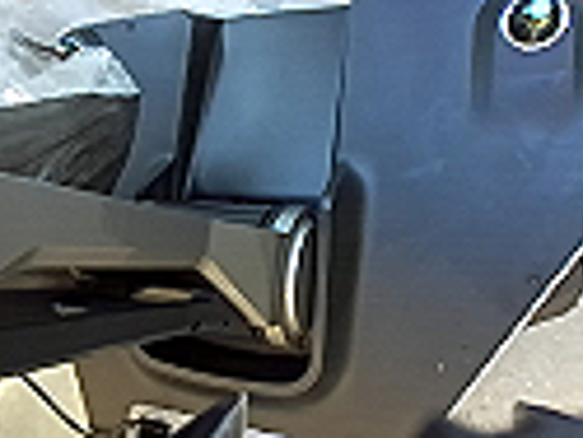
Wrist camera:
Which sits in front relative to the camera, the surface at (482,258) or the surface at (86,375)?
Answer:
surface at (482,258)
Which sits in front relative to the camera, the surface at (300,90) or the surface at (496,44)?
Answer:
surface at (496,44)
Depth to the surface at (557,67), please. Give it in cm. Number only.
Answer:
36
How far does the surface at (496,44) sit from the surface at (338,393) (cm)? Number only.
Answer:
36
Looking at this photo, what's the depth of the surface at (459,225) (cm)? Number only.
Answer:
38
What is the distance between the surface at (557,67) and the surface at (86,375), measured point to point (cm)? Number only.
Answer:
62
